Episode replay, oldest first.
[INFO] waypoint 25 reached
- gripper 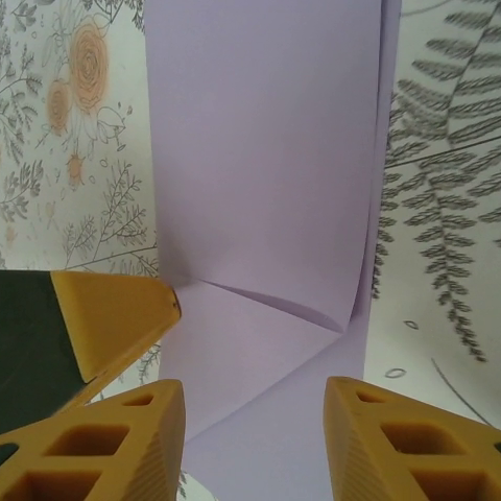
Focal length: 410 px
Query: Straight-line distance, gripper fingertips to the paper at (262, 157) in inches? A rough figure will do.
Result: 3 inches
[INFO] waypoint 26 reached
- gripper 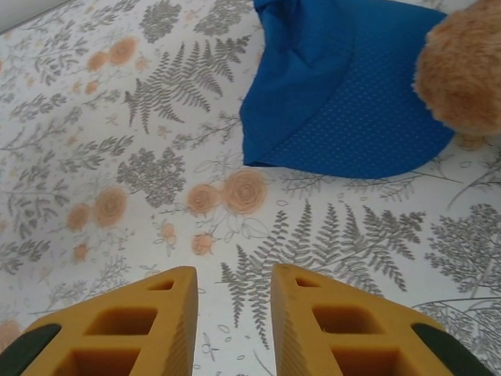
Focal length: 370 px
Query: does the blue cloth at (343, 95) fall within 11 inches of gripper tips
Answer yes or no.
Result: yes
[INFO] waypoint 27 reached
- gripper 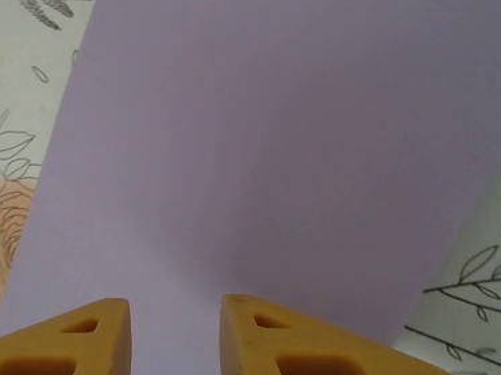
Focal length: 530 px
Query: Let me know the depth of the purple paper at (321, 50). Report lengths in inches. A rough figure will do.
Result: 4 inches
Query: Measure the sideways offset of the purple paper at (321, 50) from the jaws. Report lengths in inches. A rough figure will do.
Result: right by 1 inch
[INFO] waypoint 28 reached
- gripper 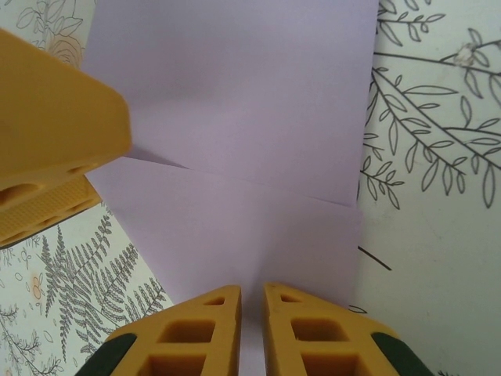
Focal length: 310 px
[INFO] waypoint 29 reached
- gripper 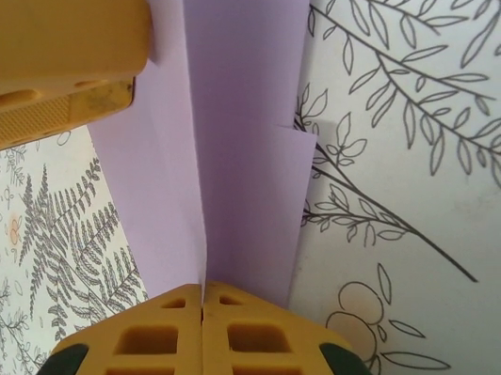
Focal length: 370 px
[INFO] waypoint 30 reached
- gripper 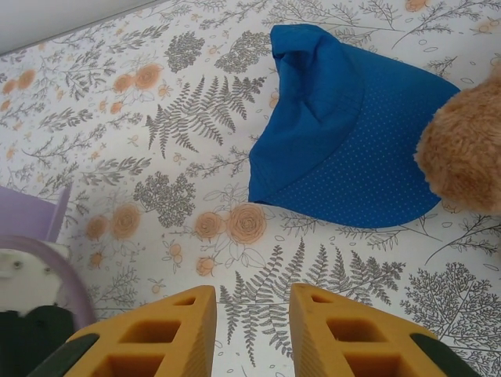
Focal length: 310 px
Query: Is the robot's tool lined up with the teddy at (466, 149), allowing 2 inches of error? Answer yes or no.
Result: no
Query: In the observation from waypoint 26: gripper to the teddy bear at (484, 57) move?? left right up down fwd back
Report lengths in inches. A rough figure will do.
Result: right by 5 inches; up by 1 inch; forward by 4 inches
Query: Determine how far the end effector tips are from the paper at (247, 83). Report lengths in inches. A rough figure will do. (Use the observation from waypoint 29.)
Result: 2 inches
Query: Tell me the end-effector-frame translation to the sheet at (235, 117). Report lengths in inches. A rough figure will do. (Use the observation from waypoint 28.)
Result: left by 0 inches; up by 2 inches; forward by 1 inch
